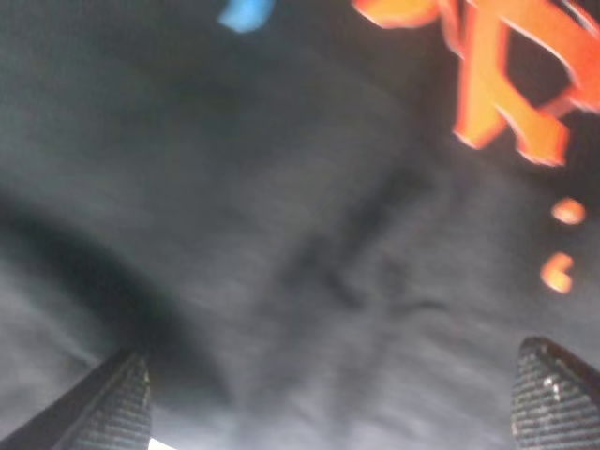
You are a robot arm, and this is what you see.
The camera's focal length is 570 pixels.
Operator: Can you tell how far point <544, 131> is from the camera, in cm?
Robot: Somewhere near 13 centimeters.
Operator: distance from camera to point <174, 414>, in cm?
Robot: 17 centimeters.
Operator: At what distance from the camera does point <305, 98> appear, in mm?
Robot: It's roughly 137 millimeters from the lens.
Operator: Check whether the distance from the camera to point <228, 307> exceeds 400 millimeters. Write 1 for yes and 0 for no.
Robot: 0
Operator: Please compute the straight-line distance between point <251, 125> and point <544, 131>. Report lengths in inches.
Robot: 3 inches
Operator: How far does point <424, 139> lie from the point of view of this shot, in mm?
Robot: Around 137 millimeters.
